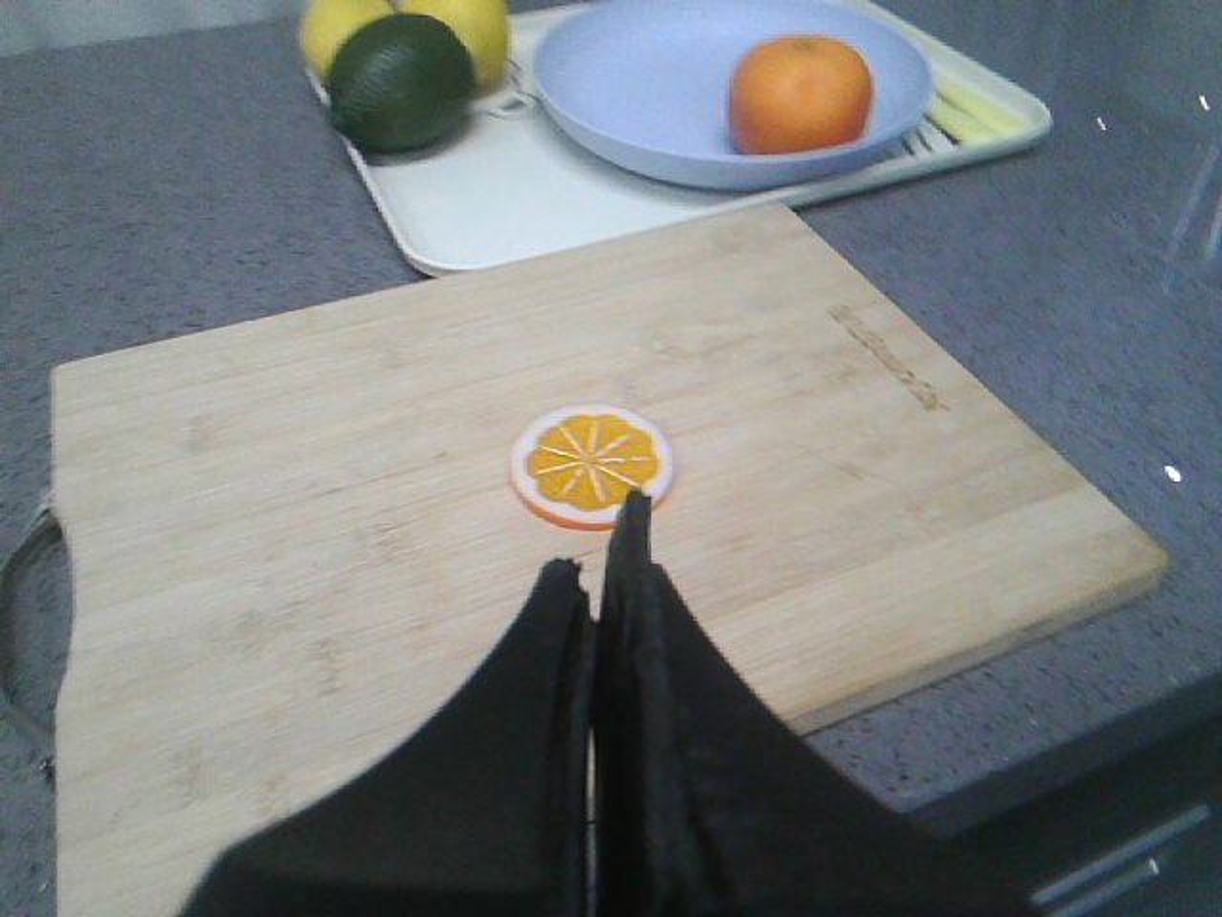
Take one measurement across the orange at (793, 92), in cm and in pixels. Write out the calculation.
Physical span ~ 6.9 cm
Edge pixels: (730, 92), (871, 92)
Span in pixels = 871 - 730 = 141 px
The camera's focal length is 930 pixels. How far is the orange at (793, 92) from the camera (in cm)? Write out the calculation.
Distance from the camera = focal length * physical span / span in pixels = 930 * 6.9 / 141 = 45.5 cm
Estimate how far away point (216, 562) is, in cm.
29.3
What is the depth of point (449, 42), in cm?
49.1
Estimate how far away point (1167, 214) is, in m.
0.470
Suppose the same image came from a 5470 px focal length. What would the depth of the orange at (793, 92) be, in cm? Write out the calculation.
Distance from the camera = focal length * physical span / span in pixels = 5470 * 6.9 / 141 = 267.7 cm
